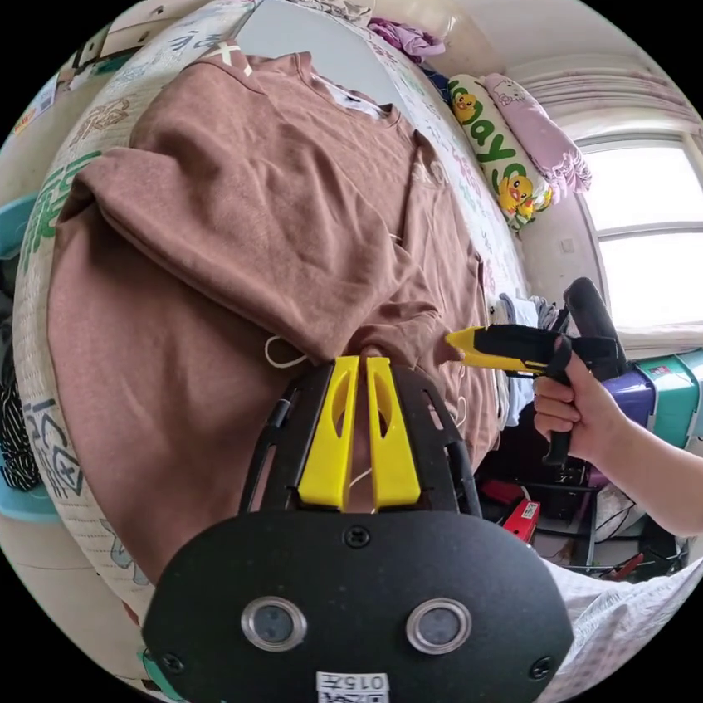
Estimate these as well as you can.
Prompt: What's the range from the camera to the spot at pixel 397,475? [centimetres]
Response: Maybe 6.6 cm.

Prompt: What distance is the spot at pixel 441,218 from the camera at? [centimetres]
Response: It's roughly 36.5 cm from the lens.

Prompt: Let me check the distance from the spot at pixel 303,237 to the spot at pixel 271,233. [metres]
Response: It comes to 0.026 m.

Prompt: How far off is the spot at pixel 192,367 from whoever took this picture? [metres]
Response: The camera is 0.129 m from the spot at pixel 192,367.

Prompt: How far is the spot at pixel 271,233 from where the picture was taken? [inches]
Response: It's 6.4 in away.

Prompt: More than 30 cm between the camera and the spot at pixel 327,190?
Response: No

